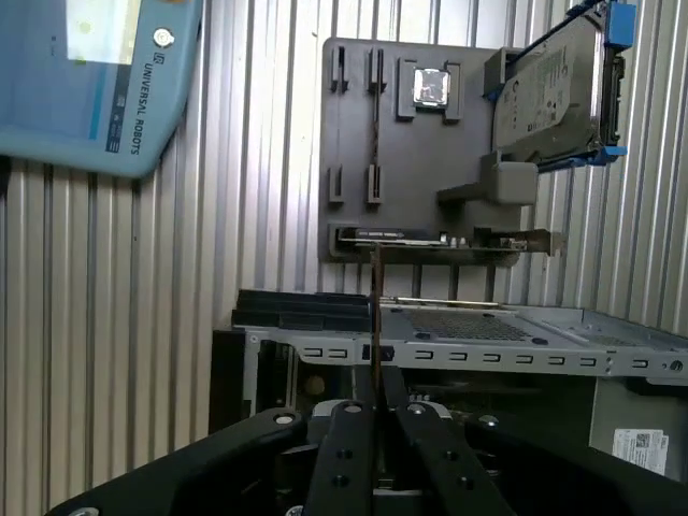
which nearer the point at (225, 414) vs the point at (165, 487) = the point at (165, 487)
the point at (613, 125) depth value = 28.2 centimeters
the point at (31, 466) depth from viewpoint = 41.6 centimeters
depth of the point at (561, 401) = 32.4 centimeters
the point at (267, 23) depth (from camera) = 40.3 centimeters
the point at (4, 224) distance to camera = 39.5 centimeters
